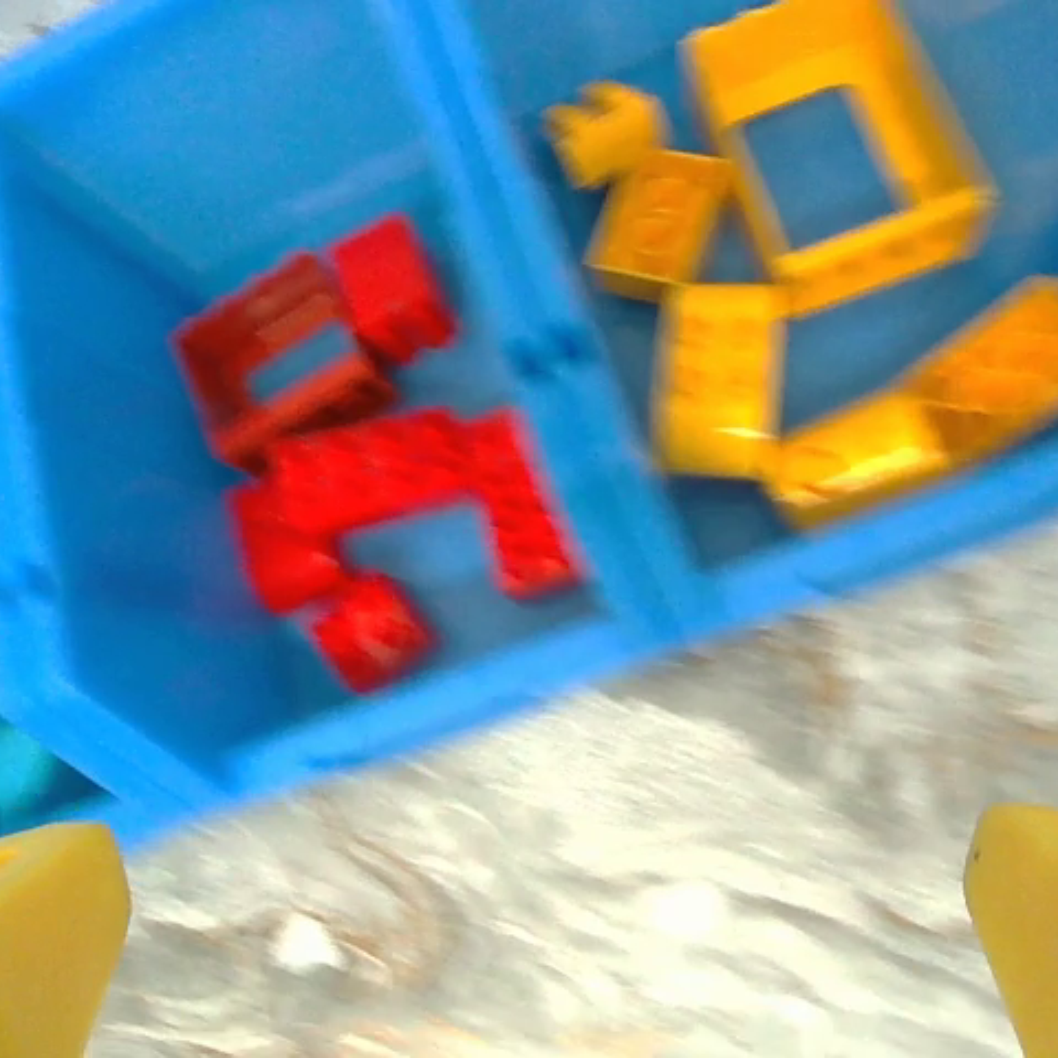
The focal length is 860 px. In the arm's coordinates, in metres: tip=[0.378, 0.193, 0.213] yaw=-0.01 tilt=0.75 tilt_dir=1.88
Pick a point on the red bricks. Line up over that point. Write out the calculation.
Red bricks: pixel (382, 497)
Where the gripper would land: (716, 793)
Error right in the picture ≈ -0.103 m
Error up in the picture ≈ 0.100 m
Picture right, in the arm's axes = (cos(yaw), sin(yaw)) = (cos(-0.01), sin(-0.01)) = (1.000, -0.010)
Picture up, in the arm's axes = (-sin(yaw), cos(yaw)) = (0.010, 1.000)
Move = error right × picture right + error up × picture up = -0.103 × (1.000, -0.010) + 0.100 × (0.010, 1.000) = (-0.102, 0.101) m
Goal = tip + move = (0.378, 0.193) + (-0.102, 0.101) = (0.276, 0.294) m
Length of the move = √((-0.102)² + 0.101²) = 0.144 m
Already lined up (within 0.02 m)? 0.144 ≥ 0.02, so no
